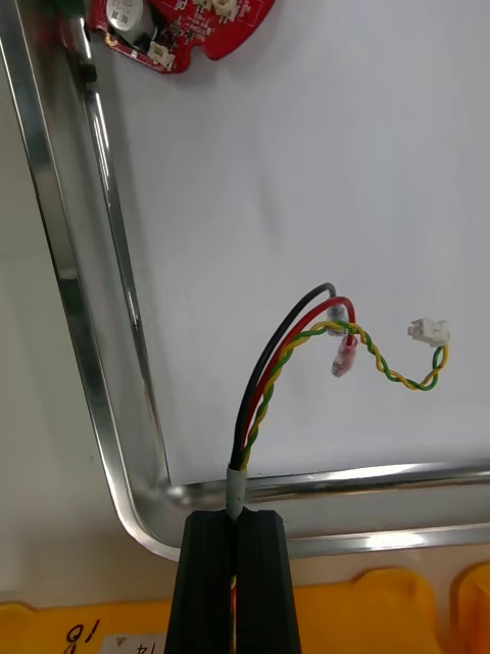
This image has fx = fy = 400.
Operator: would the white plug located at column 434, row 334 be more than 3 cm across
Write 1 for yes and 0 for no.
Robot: 0
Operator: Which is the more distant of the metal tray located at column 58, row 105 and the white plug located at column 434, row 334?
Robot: The white plug
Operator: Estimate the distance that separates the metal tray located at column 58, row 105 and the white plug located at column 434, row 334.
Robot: 19.8 cm
